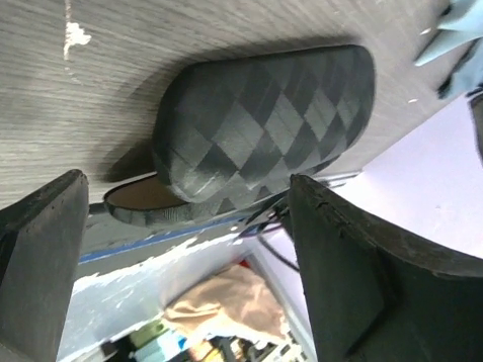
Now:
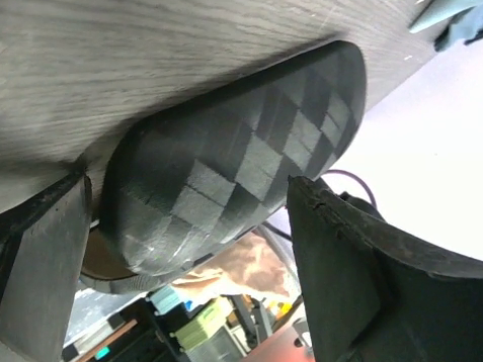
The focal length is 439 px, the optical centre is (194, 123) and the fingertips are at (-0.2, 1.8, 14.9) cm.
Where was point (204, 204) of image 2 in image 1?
[237, 140]
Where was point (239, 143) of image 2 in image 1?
[271, 95]
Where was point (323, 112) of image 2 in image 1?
[339, 95]
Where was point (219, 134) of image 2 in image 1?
[255, 85]
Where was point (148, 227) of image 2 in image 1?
[196, 150]
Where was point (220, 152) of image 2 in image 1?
[258, 100]
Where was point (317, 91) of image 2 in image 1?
[335, 76]
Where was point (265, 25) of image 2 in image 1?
[301, 8]
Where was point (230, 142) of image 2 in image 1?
[263, 92]
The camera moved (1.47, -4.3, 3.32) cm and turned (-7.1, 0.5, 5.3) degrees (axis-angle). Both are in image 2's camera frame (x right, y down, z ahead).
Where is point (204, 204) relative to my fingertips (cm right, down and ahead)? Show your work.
Same point in image 1: (237, 140)
Lens distortion: small
Corrected for the turn = (237, 140) rotated by (7.1, -0.5, -5.3) degrees = (232, 82)
Disparity in y = 82 − 204 = -122 px
Pixels from centre = 82 − 123 = -41 px
Depth = (focal length × move down − pixels from centre × move ahead) / disparity = (439 × (-4.3) − (-41) × 3.32) / (-122) = (-1887.7 − (-136.12)) / (-122) = -1751.58 / (-122) = 14.4 cm
Right of the camera = (x − centre x) × depth / focal length = (204 − 194) × 14.4 / 439 = 0.3 cm
Down from the camera = (y − centre y) × depth / focal length = (204 − 123) × 14.4 / 439 = 2.7 cm
From the fingertips = (right, down, depth) − fingertips = (0.3, 2.7, 14.4) − (-0.2, 1.8, 14.9) = (0.5, 0.9, -0.5) cm
Between the fingers? yes
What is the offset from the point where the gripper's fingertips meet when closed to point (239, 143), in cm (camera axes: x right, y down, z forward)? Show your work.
Same point in image 1: (271, 95)
Lens distortion: small
Corrected for the turn = (271, 95) rotated by (7.1, -0.5, -5.3) degrees = (263, 33)
Disparity in y = 33 − 143 = -110 px
Pixels from centre = 33 − 123 = -90 px
Depth = (focal length × move down − pixels from centre × move ahead) / disparity = (439 × (-4.3) − (-90) × 3.32) / (-110) = (-1887.7 − (-298.8)) / (-110) = -1588.9 / (-110) = 14.4 cm
Right of the camera = (x − centre x) × depth / focal length = (239 − 194) × 14.4 / 439 = 1.5 cm
Down from the camera = (y − centre y) × depth / focal length = (143 − 123) × 14.4 / 439 = 0.7 cm
From the fingertips = (right, down, depth) − fingertips = (1.5, 0.7, 14.4) − (-0.2, 1.8, 14.9) = (1.7, -1.1, -0.5) cm
Between the fingers? maybe
